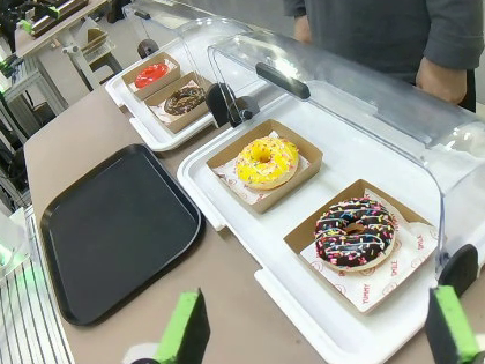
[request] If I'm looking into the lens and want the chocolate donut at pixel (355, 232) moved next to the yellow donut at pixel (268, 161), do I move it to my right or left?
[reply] right
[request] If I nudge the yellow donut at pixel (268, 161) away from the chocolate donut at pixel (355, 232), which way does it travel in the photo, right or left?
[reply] left
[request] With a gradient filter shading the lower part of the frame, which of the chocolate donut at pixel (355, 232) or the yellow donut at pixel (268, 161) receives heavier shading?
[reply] the chocolate donut
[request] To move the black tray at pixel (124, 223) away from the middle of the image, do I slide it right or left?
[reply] left
